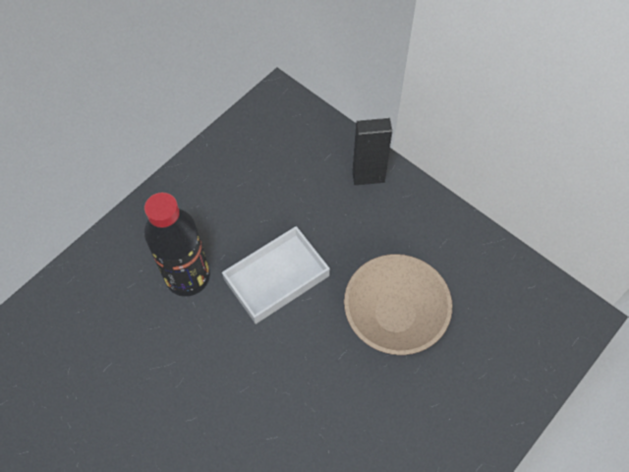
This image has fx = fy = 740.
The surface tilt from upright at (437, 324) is 43°.
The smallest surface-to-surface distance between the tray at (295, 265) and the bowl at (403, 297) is 3.4 cm.
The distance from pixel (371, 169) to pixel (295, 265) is 14.4 cm.
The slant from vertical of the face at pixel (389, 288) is 50°.
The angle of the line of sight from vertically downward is 27°.
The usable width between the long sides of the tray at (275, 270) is 6.1 cm.
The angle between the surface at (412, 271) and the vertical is 44°.
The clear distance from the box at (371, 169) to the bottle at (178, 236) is 20.0 cm.
